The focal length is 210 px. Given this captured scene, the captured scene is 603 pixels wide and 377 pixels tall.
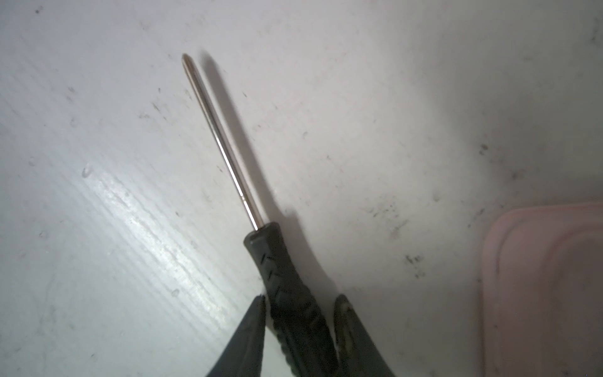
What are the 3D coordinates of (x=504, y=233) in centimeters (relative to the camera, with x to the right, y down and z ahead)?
(8.1, 1.8, 8.3)

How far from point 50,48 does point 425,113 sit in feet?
0.546

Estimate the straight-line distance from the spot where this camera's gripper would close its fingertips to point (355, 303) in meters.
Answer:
0.026

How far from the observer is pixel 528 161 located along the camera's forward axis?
0.092m

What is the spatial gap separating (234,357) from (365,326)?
61 millimetres

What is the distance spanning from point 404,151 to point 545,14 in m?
0.079

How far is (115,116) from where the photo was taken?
3.68 inches

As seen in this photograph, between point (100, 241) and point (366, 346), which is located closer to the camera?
point (366, 346)

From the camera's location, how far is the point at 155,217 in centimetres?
9.5

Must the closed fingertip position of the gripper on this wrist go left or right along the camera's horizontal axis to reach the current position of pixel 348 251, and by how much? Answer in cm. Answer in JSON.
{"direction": "right", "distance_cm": 2.3}

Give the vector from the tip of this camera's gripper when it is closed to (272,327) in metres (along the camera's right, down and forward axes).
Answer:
(-0.012, 0.011, 0.002)

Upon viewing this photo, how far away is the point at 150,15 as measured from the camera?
0.091m

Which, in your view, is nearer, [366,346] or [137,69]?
[366,346]

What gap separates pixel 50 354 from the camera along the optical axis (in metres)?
0.099

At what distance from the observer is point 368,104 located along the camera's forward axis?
0.092 meters

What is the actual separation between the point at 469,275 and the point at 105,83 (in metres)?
0.181

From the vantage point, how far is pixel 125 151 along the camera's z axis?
9.4 centimetres

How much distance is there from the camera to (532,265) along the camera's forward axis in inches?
2.80

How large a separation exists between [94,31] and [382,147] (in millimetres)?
135

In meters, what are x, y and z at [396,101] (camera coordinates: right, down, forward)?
(0.042, -0.034, 0.092)

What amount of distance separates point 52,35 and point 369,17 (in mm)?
138

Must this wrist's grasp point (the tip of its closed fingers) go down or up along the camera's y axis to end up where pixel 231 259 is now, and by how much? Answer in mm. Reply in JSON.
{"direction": "up", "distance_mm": 19}

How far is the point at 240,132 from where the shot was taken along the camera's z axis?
93mm

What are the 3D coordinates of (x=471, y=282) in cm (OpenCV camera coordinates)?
(7.7, 4.1, 9.5)

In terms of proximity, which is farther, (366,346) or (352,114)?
(352,114)
